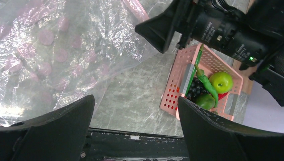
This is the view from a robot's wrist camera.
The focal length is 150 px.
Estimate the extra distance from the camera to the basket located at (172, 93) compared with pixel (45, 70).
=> 12.9 cm
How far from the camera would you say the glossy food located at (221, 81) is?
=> 48.1 cm
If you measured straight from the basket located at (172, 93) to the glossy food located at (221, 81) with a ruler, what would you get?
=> 20.2 cm
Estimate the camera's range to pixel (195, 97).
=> 45.6 cm
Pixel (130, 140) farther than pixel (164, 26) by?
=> 14.8 cm
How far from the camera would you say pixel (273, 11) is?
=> 16.1 cm
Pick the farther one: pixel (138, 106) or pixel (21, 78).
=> pixel (138, 106)
